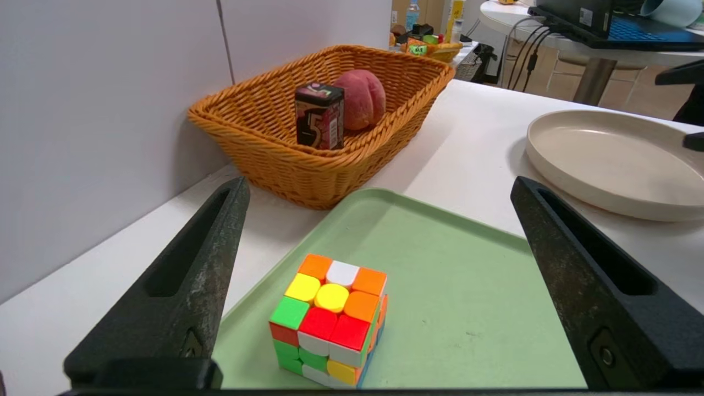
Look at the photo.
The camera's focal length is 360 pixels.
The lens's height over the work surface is 0.239 m.
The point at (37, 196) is 0.068 m above the work surface.
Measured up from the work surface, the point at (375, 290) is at 0.062 m.
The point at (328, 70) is 0.058 m above the work surface.
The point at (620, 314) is 0.176 m above the work surface.
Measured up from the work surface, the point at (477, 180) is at 0.000 m.
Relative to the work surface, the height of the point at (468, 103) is 0.000 m.
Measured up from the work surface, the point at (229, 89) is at 0.084 m.
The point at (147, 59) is 0.138 m above the work surface.
